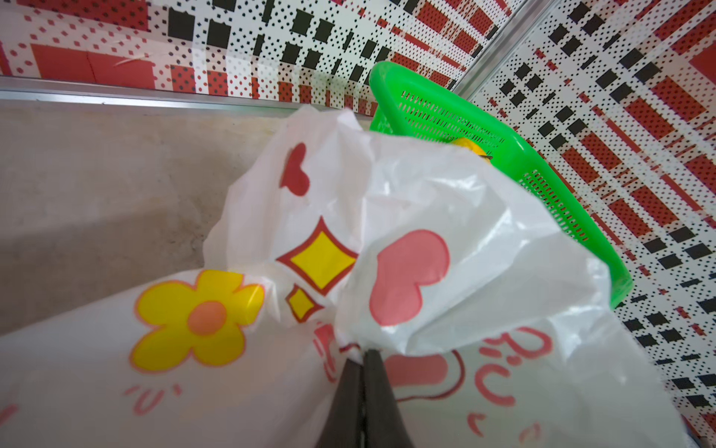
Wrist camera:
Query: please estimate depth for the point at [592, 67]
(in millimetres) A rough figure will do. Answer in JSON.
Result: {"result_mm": 426}
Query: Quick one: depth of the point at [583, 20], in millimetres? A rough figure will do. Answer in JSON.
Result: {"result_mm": 420}
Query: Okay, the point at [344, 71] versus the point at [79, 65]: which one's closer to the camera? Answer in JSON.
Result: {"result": "point at [79, 65]"}
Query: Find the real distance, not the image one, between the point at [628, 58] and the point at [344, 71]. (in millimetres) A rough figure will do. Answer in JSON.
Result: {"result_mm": 453}
